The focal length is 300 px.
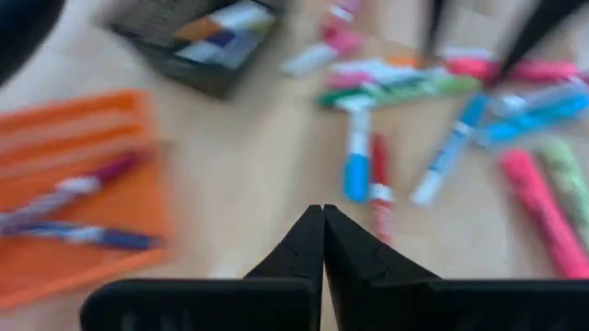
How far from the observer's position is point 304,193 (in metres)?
0.228

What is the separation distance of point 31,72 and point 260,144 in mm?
218

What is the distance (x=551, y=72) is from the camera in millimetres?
280

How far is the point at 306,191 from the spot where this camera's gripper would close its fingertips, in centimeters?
11.9

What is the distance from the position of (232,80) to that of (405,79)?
6.14 inches

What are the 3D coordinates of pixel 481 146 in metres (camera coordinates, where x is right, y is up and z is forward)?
(0.159, 0.019, 0.254)

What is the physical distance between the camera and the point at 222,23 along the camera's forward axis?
0.933ft

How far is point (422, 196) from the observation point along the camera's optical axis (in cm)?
22.5

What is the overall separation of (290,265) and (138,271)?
6.90 inches

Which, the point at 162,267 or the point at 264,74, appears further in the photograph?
the point at 264,74

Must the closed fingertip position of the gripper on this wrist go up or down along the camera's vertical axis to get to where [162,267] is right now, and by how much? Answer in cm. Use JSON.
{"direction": "down", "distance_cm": 4.7}

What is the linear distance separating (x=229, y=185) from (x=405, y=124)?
0.159 metres

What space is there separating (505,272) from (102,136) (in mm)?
301

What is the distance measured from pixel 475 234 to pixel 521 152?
0.307 ft

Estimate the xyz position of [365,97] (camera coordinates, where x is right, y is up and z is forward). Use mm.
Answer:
(61, 62, 262)

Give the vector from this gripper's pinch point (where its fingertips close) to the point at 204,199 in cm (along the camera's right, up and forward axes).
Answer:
(-7.8, -0.4, 11.2)

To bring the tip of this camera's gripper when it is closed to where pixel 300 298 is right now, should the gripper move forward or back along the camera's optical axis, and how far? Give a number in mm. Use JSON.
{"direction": "back", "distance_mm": 74}

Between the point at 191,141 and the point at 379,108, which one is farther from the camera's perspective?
the point at 379,108

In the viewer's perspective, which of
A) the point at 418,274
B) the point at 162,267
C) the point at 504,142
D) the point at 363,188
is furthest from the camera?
the point at 504,142

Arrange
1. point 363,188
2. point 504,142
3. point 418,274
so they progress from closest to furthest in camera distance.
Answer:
point 418,274, point 363,188, point 504,142

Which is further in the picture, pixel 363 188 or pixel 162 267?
pixel 363 188

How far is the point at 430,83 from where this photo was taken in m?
0.276

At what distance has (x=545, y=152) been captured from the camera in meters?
0.248

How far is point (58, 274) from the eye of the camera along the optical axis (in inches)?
7.49

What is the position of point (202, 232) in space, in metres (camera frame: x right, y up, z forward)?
(-0.067, -0.045, 0.210)

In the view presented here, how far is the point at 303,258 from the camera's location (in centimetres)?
6.6

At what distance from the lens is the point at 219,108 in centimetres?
25.8
